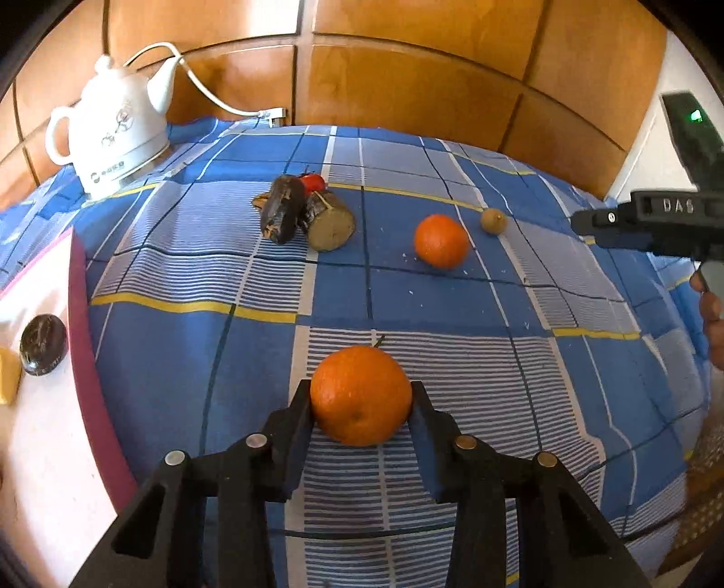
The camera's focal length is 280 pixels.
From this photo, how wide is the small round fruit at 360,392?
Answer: 1.5 inches
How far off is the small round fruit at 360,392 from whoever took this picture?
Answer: 3.6 inches
